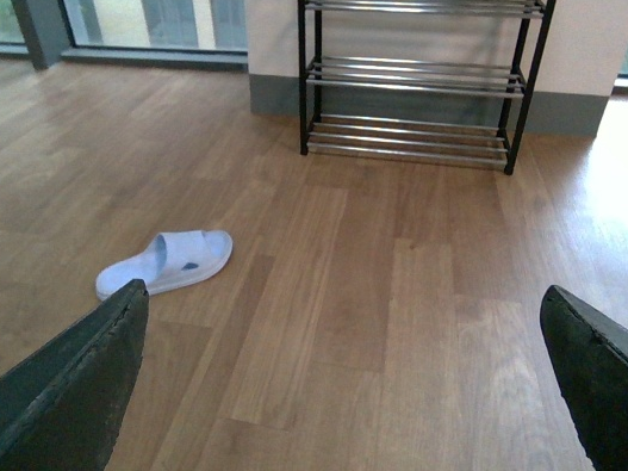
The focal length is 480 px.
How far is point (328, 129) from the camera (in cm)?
133.7
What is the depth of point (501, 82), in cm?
127.4
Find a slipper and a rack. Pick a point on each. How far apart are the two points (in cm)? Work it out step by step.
Slipper: at (180, 259), depth ≈ 83.0 cm
Rack: at (328, 131), depth ≈ 132.3 cm
Offset in the image plane ≈ 39.9 cm
Depth offset = 132.3 - 83.0 = 49.3 cm
Distance = √(offset in the image plane² + depth offset²) = √(39.9² + 49.3²) = 63.4 cm
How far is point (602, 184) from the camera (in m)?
1.07
